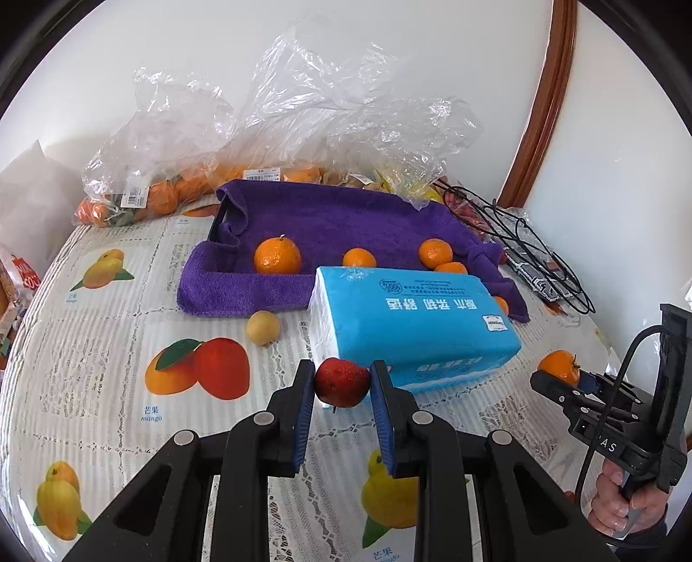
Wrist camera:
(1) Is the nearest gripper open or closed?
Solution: Closed on a round object
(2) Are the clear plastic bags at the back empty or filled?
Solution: Partly filled with orange fruit
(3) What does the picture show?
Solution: A gripper holds a small, round, dark red object over a table with a blue pack, a purple towel, orange fruit and plastic bags, while a hand holds another device at the right.
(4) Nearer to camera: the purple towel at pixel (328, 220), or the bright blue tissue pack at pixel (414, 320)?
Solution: The bright blue tissue pack
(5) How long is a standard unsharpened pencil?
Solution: A standard unsharpened pencil is about 19 centimetres long.
